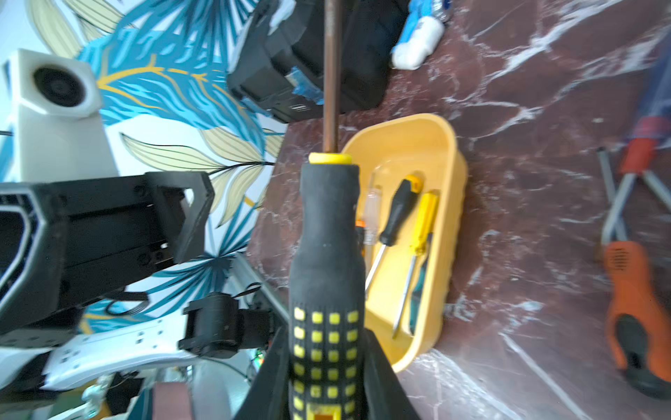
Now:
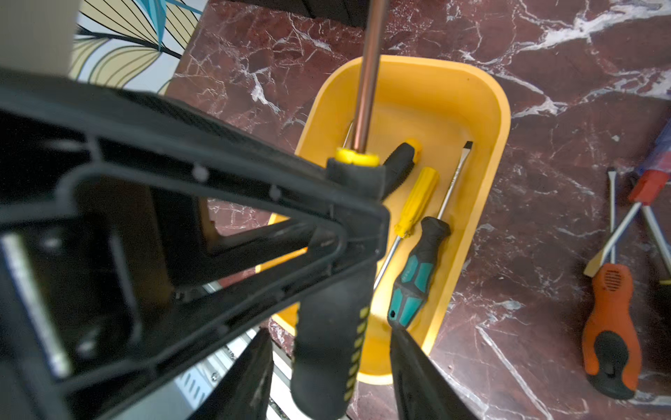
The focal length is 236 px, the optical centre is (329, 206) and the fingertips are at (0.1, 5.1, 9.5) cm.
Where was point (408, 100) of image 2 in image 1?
[404, 148]
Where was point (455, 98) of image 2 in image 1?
[433, 136]
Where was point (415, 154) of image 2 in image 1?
[413, 185]
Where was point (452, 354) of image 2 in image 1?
[481, 365]
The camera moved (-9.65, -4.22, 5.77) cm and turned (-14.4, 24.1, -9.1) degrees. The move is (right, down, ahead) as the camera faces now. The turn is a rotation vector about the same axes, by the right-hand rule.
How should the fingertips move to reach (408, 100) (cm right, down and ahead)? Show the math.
In image 1: (404, 148)
Lens distortion: small
Without the rotation = (404, 148) rotated by (14.4, -24.1, 9.1) degrees = (318, 90)
Parallax in x = 318 - 408 = -90 px
Pixels from centre = 318 - 329 = -11 px
Depth = (focal length * move right - pixels from centre * move ahead) / parallax = (236 * (-9.65) - (-11) * 5.77) / (-90) = (-2277.4 - (-63.47)) / (-90) = -2213.93 / (-90) = 24.6 cm
Right of the camera: about 8.2 cm
Down from the camera: about -10.4 cm
Offset = (right, down, depth) - fingertips = (8.2, -10.4, 24.6) - (0.1, 5.1, 9.5) = (8.1, -15.5, 15.1) cm
Between the fingers? no
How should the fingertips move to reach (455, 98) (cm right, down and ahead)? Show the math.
In image 1: (433, 136)
Lens distortion: small
Without the rotation = (433, 136) rotated by (14.4, -24.1, 9.1) degrees = (347, 86)
Parallax in x = 347 - 455 = -108 px
Pixels from centre = 347 - 329 = 18 px
Depth = (focal length * move right - pixels from centre * move ahead) / parallax = (236 * (-9.65) - 18 * 5.77) / (-108) = (-2277.4 - 103.86) / (-108) = -2381.26 / (-108) = 22.0 cm
Right of the camera: about 11.8 cm
Down from the camera: about -9.4 cm
Offset = (right, down, depth) - fingertips = (11.8, -9.4, 22.0) - (0.1, 5.1, 9.5) = (11.7, -14.5, 12.5) cm
Between the fingers? no
